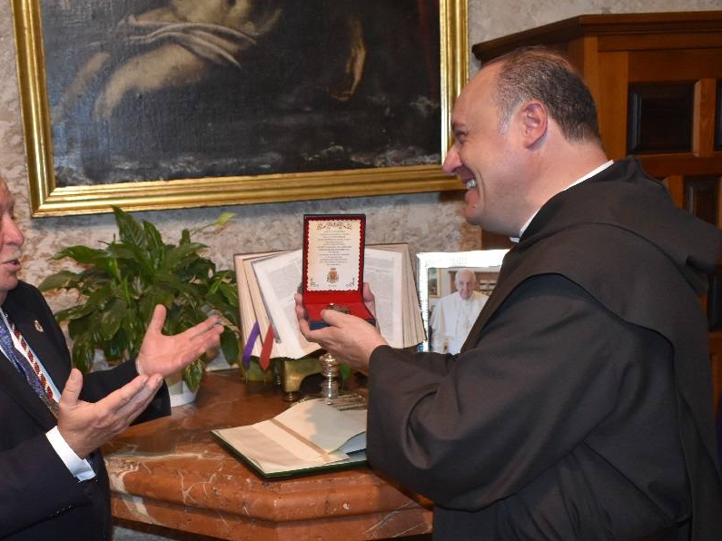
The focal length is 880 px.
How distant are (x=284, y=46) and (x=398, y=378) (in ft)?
6.88

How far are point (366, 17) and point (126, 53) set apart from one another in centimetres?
100

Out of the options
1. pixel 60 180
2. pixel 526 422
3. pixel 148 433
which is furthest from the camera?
pixel 60 180

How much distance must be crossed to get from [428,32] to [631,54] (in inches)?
38.0

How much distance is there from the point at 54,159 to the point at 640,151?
2228mm

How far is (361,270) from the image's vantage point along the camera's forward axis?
282cm

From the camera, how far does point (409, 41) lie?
12.5ft

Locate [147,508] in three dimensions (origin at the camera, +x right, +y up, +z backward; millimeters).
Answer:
(-623, -695, -2541)

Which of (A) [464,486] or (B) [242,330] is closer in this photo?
(A) [464,486]

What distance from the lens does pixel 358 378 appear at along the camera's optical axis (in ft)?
11.1

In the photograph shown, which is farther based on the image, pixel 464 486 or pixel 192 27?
pixel 192 27

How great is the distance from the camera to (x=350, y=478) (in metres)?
2.39

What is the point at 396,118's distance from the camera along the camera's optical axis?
3831 mm

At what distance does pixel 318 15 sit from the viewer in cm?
366

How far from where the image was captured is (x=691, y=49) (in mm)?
3244

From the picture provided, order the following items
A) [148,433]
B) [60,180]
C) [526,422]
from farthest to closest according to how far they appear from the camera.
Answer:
1. [60,180]
2. [148,433]
3. [526,422]

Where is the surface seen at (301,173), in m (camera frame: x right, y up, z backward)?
(-0.25, 0.41, -3.74)

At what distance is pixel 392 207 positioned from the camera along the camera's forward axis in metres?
3.95

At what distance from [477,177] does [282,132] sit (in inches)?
69.0

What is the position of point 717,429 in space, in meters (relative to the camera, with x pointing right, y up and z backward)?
(1.13, -0.50, -2.82)

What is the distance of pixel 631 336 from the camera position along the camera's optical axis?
1802 millimetres

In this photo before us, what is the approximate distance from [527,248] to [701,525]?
0.74 meters

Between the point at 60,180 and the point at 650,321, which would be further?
the point at 60,180
